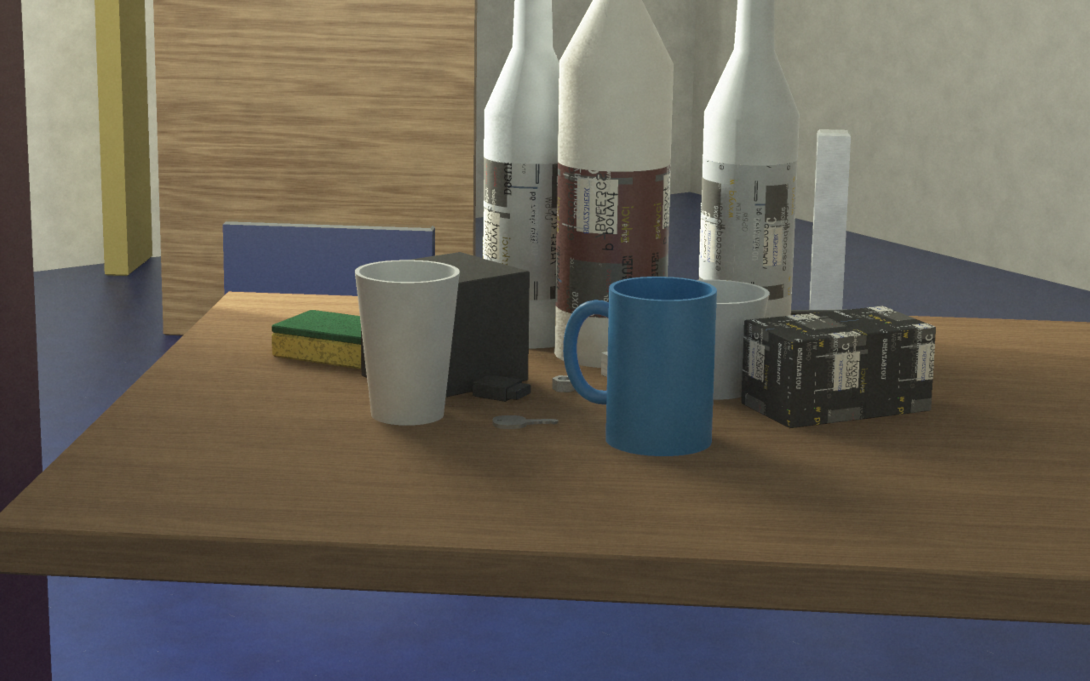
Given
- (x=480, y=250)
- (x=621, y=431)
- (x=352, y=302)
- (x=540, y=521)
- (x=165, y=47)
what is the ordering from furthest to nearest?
(x=480, y=250) > (x=165, y=47) > (x=352, y=302) > (x=621, y=431) > (x=540, y=521)

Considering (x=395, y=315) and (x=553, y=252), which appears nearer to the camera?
(x=395, y=315)

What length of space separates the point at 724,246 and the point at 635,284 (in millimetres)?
248

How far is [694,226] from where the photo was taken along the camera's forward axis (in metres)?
5.43

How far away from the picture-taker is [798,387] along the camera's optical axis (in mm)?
1536

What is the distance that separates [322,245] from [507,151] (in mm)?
1956

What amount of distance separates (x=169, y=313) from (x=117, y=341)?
0.386ft

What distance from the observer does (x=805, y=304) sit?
182.62 inches

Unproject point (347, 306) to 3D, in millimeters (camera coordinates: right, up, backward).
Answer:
(-171, 29, -1878)

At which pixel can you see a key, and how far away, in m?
[519,421], 1.538 m

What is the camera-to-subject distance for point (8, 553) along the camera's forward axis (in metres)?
1.32

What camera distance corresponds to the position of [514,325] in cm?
163.5

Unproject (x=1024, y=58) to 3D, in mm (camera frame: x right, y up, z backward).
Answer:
(1073, 631, -4865)

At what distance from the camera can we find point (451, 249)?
4.20 metres

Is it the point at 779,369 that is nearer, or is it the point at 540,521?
the point at 540,521

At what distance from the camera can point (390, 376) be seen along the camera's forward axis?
60.05 inches

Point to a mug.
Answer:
[653, 364]

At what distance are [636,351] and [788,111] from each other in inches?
13.76

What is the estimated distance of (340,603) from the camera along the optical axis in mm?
2915
